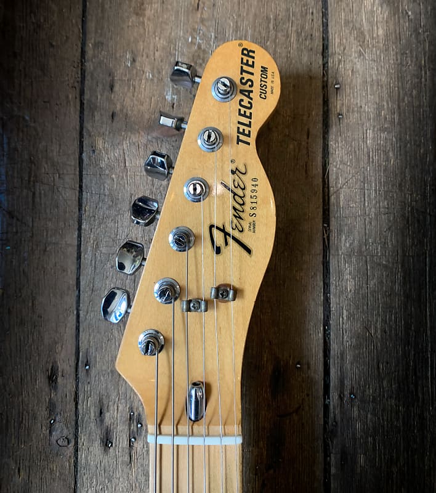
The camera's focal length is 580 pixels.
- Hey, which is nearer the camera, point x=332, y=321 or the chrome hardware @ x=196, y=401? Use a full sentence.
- When point x=332, y=321 and the chrome hardware @ x=196, y=401 are compared by distance to the camera, the closer is the chrome hardware @ x=196, y=401.
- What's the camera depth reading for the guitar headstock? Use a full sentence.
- In this image, the depth of the guitar headstock is roughly 265 millimetres.
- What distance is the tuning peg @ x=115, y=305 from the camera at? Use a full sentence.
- From the lens, the tuning peg @ x=115, y=305 is about 267 millimetres away.
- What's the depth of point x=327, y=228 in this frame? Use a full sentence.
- Measured from the camera, point x=327, y=228 is 313 millimetres away.
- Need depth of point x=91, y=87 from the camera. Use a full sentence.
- The distance between the lens and point x=91, y=87 is 313 millimetres.
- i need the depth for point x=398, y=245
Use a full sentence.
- The distance from the camera to point x=398, y=245 comes out to 313 millimetres.
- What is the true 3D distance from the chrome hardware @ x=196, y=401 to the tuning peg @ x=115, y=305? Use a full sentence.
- The straight-line distance between the chrome hardware @ x=196, y=401 and the tuning peg @ x=115, y=305 is 57 millimetres.
